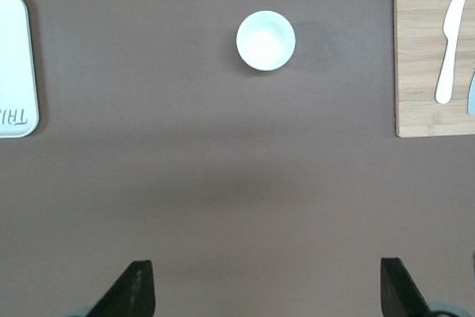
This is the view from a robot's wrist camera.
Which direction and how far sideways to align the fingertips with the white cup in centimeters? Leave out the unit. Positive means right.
-2.3

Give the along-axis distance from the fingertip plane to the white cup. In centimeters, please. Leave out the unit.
42.1

